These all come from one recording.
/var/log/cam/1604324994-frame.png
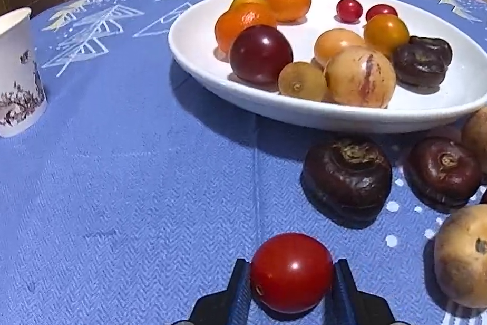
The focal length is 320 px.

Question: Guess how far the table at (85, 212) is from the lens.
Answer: ~144 mm

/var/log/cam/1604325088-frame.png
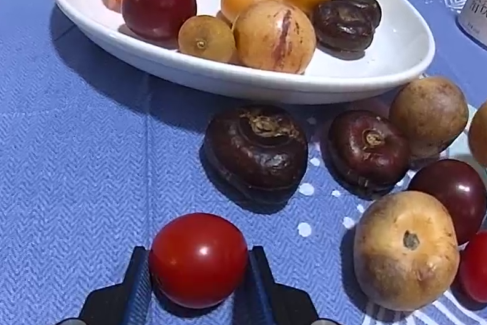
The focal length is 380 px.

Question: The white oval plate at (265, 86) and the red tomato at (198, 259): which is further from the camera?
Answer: the white oval plate

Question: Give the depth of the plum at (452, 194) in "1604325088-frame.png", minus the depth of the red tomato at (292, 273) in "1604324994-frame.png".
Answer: 22 mm

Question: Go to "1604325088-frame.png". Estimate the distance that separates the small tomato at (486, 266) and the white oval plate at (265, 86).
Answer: ~120 mm

